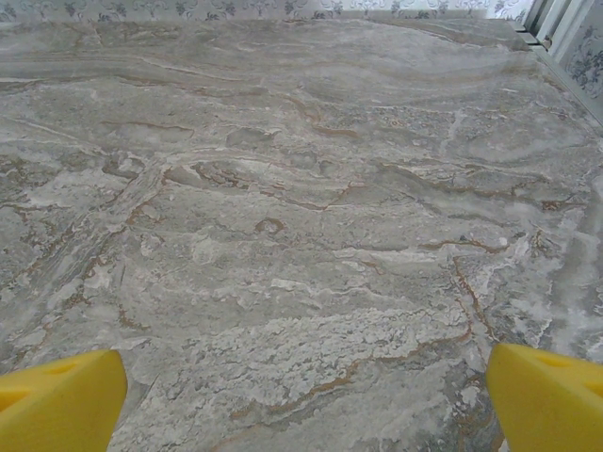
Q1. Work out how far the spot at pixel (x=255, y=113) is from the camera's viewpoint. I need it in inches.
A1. 10.3 in.

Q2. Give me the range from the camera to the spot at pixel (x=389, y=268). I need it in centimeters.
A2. 18.2 cm.

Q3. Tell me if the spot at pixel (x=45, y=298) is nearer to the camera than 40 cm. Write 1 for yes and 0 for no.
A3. 1

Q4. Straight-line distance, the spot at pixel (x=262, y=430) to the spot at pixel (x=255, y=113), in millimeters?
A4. 202 mm.

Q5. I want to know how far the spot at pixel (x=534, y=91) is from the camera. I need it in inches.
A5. 11.1 in.

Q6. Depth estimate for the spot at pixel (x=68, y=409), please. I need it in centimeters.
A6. 7.3 cm.

